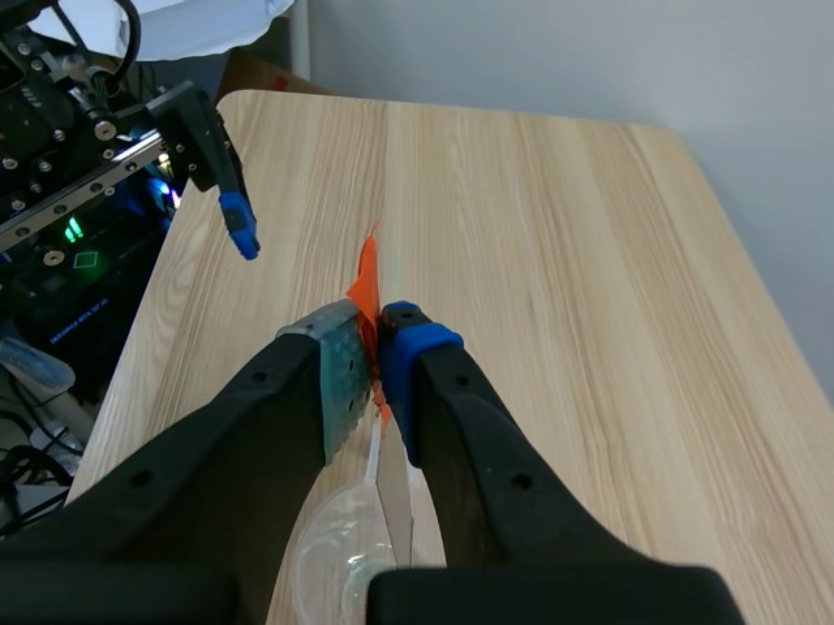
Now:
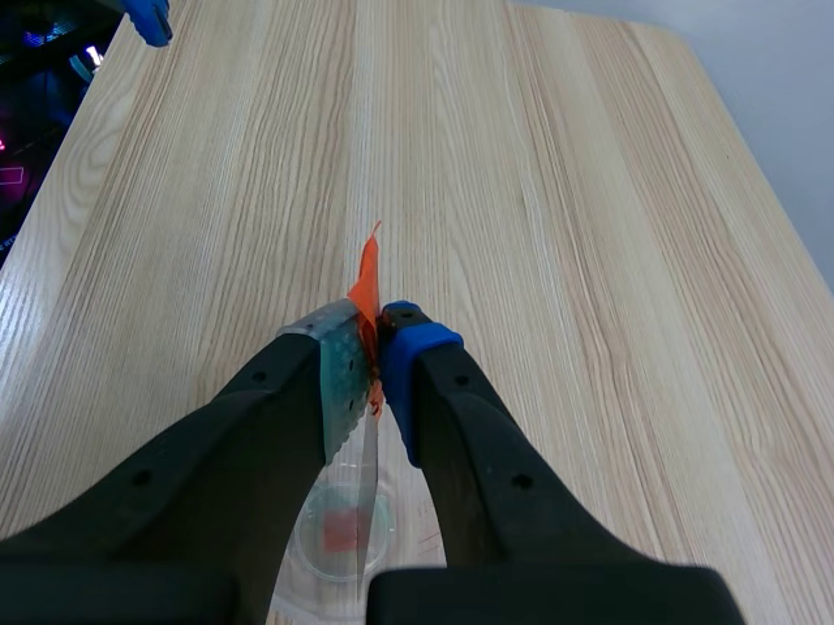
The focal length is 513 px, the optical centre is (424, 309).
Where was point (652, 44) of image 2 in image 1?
[650, 145]
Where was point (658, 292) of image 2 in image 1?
[652, 384]
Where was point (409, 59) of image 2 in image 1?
[433, 175]
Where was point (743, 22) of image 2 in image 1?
[731, 125]
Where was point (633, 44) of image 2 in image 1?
[633, 147]
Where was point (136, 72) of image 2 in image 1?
[208, 204]
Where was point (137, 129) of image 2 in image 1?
[211, 254]
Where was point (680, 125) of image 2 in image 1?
[675, 223]
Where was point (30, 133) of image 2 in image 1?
[104, 220]
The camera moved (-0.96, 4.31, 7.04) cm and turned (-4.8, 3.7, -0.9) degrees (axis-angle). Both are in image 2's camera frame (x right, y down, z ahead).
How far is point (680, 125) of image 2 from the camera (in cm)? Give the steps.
Same point in image 1: (675, 223)
Lens distortion: small
Without the rotation = (675, 223) rotated by (4.8, -3.7, 0.9) degrees = (641, 185)
Parallax in y = 185 - 125 = 60 px
Pixels from centre = 185 - 309 = -124 px
Depth = (focal length * move down - pixels from centre * move ahead) / parallax = (513 * 4.31 - (-124) * 7.04) / 60 = (2211.03 - (-872.96)) / 60 = 3083.99 / 60 = 51.4 cm
